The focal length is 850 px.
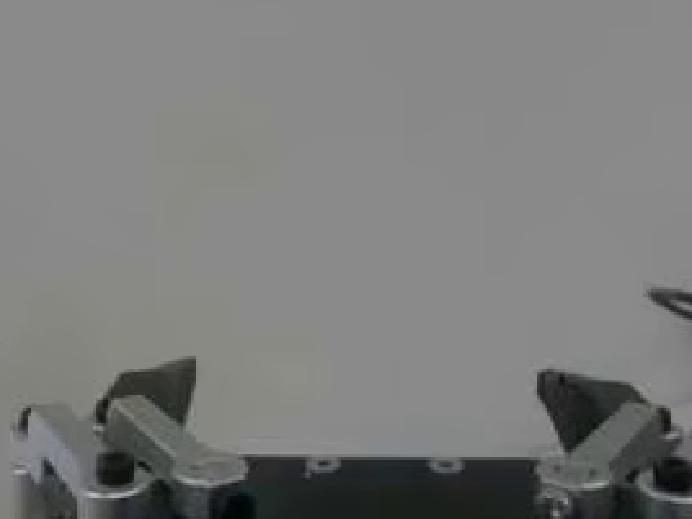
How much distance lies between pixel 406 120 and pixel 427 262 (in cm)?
11.4

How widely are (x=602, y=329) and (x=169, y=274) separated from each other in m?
0.35

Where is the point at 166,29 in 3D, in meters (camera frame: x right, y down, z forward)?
(-0.135, -0.173, 0.622)

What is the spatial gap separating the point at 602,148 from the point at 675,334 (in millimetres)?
166

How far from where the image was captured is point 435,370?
0.70m

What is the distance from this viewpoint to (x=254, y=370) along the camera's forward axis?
2.306ft

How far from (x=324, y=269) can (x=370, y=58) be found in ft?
0.56

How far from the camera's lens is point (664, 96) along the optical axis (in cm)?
63.9

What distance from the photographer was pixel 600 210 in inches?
26.19

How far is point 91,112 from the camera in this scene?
2.100 ft

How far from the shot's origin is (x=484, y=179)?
0.66 metres

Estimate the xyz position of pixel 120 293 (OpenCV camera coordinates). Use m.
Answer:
(-0.182, 0.026, 0.683)

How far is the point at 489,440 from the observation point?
72.2 cm

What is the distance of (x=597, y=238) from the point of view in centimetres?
67.2

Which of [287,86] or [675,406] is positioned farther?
[675,406]

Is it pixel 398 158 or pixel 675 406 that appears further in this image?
pixel 675 406

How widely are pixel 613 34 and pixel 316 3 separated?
223mm

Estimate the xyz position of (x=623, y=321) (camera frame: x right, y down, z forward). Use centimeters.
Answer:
(22.2, 4.8, 69.3)

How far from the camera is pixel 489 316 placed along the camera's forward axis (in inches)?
27.17

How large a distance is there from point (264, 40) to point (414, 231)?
0.19 m
